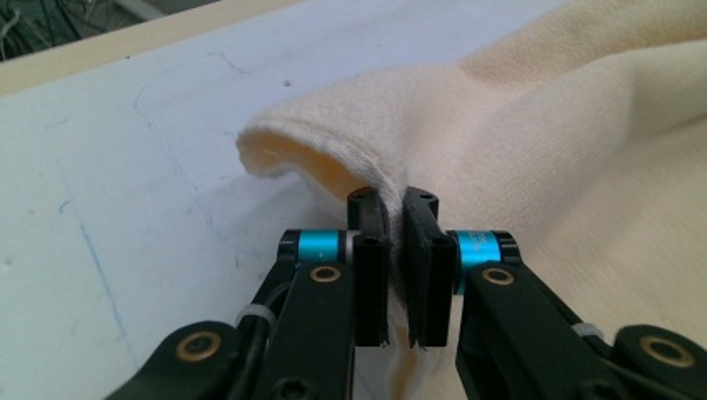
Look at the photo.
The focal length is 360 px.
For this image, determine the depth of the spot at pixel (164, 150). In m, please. 0.213
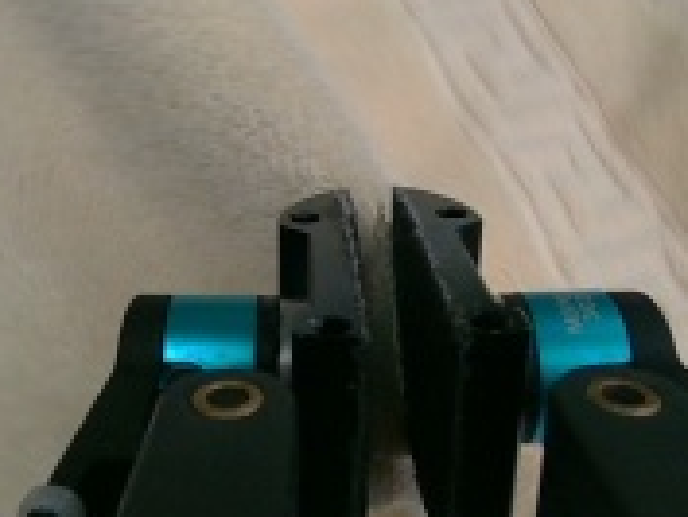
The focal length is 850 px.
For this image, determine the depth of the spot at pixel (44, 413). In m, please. 0.159
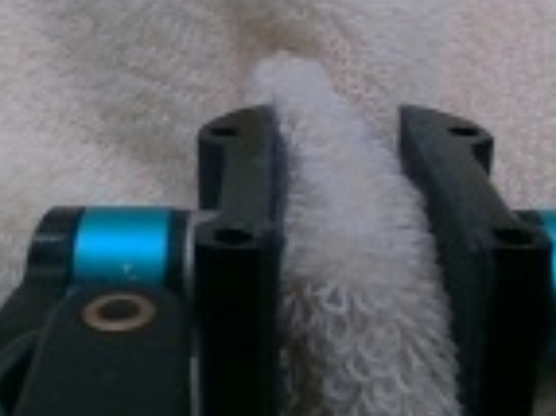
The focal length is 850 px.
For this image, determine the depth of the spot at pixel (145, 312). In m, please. 0.073
